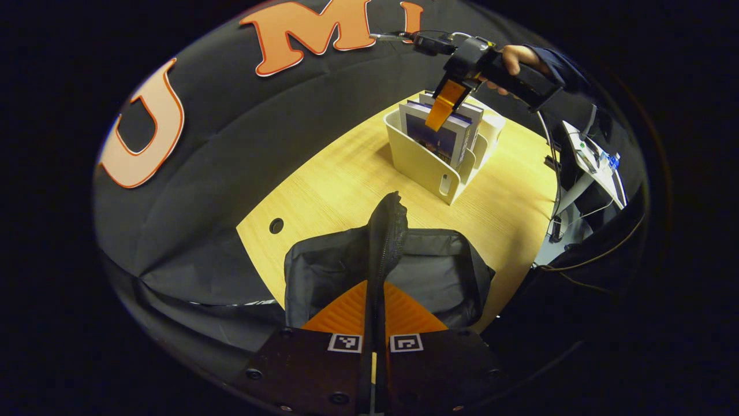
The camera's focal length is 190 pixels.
1. Using depth, how far is the spot at column 380, row 181 from the black schoolbag near column 438, row 272 in mm? Reply in plain English.
The spot at column 380, row 181 and the black schoolbag near column 438, row 272 sit about 319 mm from each other.
2. Could you estimate how far the black schoolbag near column 438, row 272 is from the camera in mm? Reply in plain English.
The black schoolbag near column 438, row 272 sits 357 mm from the camera.
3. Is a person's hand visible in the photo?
Yes, a hand is visible near the upper right.
4. Give me the range from the camera to the spot at column 310, row 236. Measure in mm. Reply in plain English.
By my estimate, the spot at column 310, row 236 is 484 mm from the camera.
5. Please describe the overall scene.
A wide-angle view shows a light wooden table bearing a white organiser with books or folders upright inside it, while an open black fabric bag is in front of the camera's gripper. A person's hand holds another gripper with orange fingers over the organiser. Dark fabric hangs behind the table, with large pale, orange-edged letters on it.
6. At what distance from the camera does the spot at column 260, row 314 appear in mm? Reply in plain English.
By my estimate, the spot at column 260, row 314 is 621 mm from the camera.
